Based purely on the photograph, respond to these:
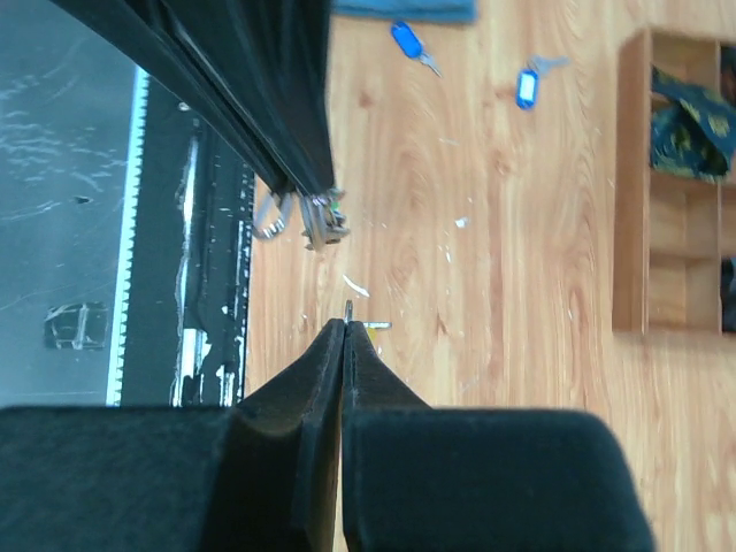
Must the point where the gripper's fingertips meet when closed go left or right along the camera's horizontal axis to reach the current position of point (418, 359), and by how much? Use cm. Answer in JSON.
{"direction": "right", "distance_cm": 6.3}

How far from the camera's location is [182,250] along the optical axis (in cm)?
45.8

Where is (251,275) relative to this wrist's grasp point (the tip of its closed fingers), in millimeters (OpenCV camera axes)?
(-111, -17, 317)

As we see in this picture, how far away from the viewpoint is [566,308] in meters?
0.499

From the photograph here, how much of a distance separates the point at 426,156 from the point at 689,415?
41.6 cm

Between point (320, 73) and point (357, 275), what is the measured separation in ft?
1.126

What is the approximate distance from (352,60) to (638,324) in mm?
422

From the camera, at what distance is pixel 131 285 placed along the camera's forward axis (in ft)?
1.476

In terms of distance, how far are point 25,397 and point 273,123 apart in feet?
1.508

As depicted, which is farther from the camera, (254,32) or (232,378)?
(232,378)

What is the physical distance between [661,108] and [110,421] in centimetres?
61.0

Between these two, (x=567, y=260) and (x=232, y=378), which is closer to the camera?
(x=232, y=378)

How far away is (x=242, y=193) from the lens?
475 mm

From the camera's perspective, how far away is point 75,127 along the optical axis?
0.460 m

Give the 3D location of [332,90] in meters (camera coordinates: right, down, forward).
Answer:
(-0.035, -0.204, 0.499)

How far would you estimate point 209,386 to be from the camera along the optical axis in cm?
44.9

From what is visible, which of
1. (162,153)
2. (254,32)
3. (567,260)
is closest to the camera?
(254,32)

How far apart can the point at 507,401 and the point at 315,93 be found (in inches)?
16.72

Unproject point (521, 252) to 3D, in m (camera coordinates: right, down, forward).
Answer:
(0.176, -0.023, 0.501)

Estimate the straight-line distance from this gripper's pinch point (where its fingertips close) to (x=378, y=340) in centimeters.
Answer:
32.7

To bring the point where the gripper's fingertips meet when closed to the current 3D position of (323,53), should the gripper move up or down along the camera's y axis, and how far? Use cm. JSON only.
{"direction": "up", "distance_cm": 8.8}

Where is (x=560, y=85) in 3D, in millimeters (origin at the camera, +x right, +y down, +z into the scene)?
(234, -224, 531)

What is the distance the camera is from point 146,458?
31mm

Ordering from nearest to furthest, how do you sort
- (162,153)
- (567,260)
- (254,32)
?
1. (254,32)
2. (162,153)
3. (567,260)

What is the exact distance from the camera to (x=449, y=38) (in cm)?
52.2

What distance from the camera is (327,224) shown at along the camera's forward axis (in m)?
0.167
